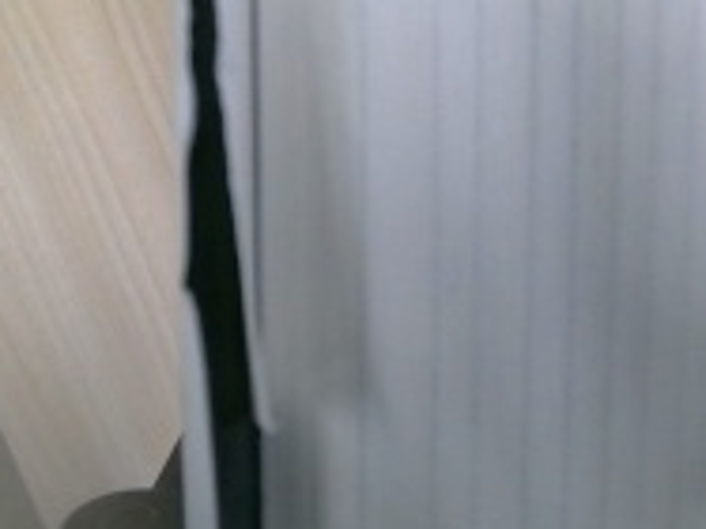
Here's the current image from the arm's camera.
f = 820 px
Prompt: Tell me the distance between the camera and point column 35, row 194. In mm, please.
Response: 253

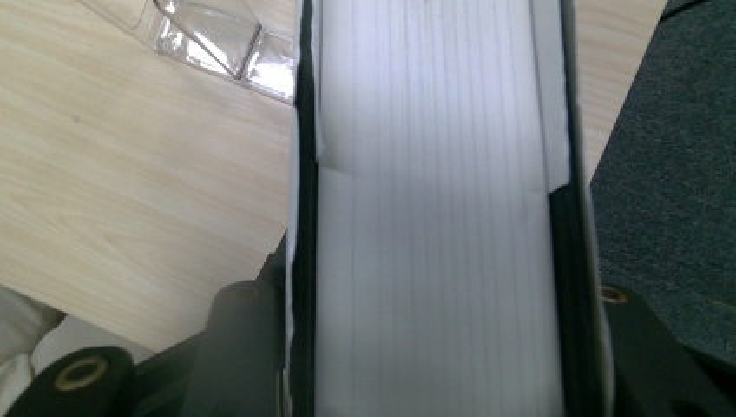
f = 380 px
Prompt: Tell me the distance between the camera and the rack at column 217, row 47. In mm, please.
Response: 294

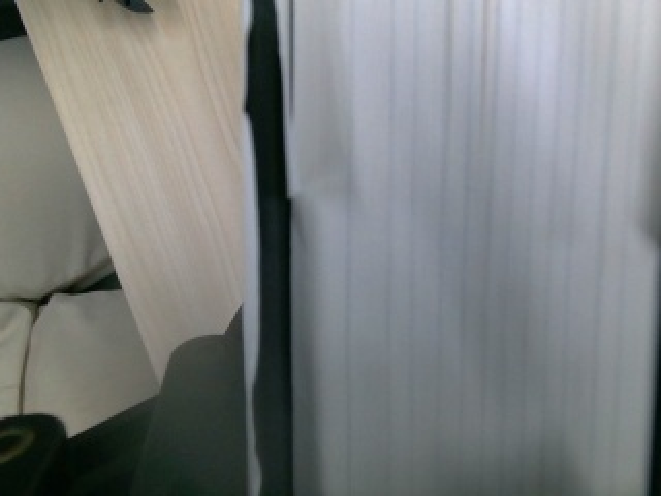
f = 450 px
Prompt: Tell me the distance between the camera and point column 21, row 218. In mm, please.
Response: 340

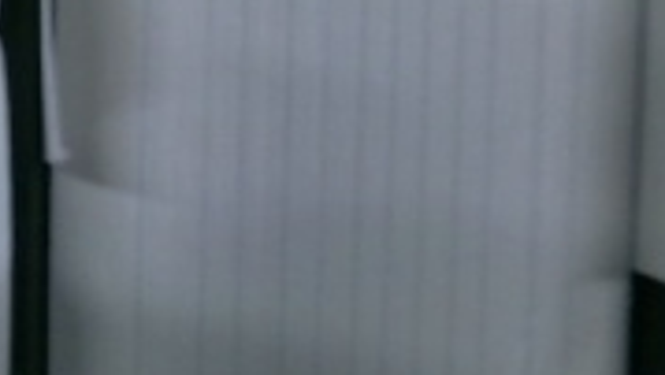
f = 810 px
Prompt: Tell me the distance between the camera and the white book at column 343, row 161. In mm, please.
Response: 64

